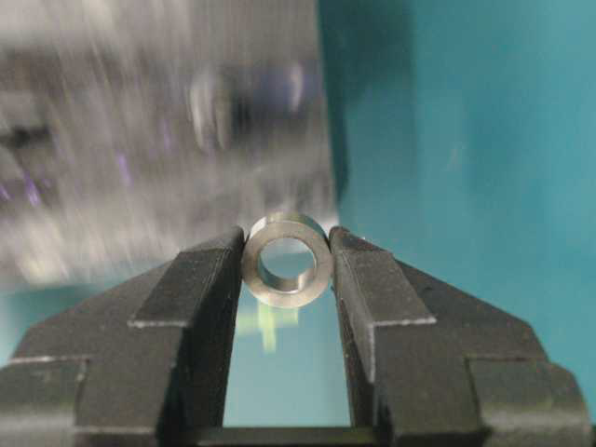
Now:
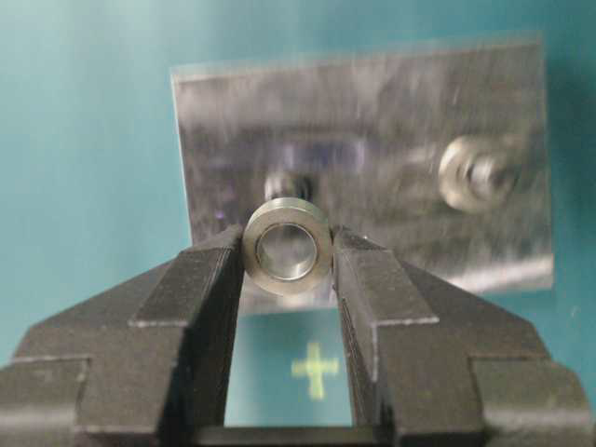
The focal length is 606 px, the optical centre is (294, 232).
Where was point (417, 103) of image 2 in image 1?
[165, 35]
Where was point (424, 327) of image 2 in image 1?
on the gripper
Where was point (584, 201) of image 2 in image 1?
[381, 143]
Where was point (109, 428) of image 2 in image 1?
on the gripper
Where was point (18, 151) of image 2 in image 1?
out of view
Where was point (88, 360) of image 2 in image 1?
on the gripper
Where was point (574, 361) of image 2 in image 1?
hidden
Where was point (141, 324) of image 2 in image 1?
on the gripper
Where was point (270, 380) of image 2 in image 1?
hidden
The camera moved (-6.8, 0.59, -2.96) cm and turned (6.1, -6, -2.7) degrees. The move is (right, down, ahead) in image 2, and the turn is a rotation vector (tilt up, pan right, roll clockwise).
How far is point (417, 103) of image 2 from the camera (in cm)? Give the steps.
Match in image 1: (165, 35)
Lens distortion: small
Without the rotation = (165, 35) rotated by (-6.1, 6, 2.7) degrees = (240, 103)
Parallax in x = 240 − 417 = -177 px
Pixels from centre = 240 − 294 = -54 px
Depth = (focal length × move right − pixels from centre × move ahead) / parallax = (606 × (-6.8) − (-54) × (-2.96)) / (-177) = (-4120.8 − 159.84) / (-177) = -4280.64 / (-177) = 24.2 cm
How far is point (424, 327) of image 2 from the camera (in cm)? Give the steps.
Match in image 1: it moves with the camera, so can't triangulate
Depth by eye ≈ 8.9 cm
